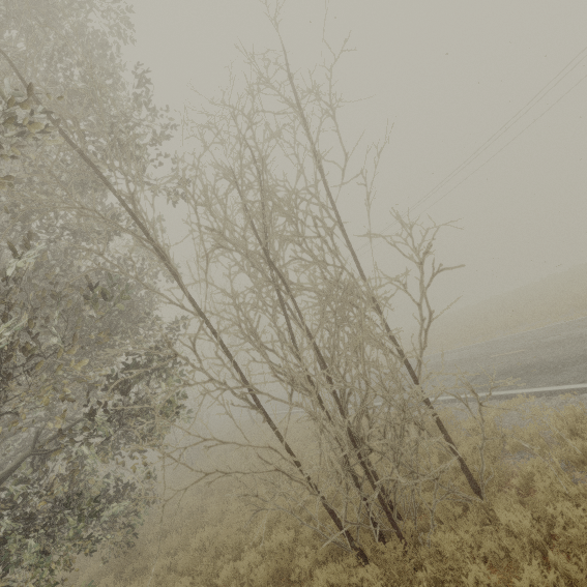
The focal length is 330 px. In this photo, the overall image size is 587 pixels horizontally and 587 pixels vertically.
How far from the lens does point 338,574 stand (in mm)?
5607

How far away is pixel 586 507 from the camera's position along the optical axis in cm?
474

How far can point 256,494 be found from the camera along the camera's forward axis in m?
6.29

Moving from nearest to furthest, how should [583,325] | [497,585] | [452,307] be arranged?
[497,585], [583,325], [452,307]

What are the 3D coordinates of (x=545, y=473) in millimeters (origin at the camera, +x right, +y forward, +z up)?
(4329, 5855, -3084)

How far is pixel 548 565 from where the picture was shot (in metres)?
4.67

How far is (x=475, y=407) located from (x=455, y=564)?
6.66m

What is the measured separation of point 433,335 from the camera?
97.3 ft

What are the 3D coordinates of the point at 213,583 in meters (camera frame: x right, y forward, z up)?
(-1.76, 7.52, -6.34)

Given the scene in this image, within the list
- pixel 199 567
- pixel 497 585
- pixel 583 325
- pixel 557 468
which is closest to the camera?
pixel 497 585

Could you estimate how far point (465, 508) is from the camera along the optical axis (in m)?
6.38

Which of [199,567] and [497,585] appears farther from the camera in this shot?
[199,567]

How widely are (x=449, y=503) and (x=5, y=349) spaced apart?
309 inches

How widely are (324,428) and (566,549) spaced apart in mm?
3615

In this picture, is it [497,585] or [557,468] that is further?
[557,468]

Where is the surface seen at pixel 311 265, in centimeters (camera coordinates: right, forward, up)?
(32, 611, 53)

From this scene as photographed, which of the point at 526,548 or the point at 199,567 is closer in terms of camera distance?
the point at 526,548

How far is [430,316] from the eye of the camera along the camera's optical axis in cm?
651

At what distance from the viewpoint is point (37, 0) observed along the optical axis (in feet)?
24.7

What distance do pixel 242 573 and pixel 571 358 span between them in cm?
1056

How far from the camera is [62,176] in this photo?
7.85m

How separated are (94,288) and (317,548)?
6988 mm
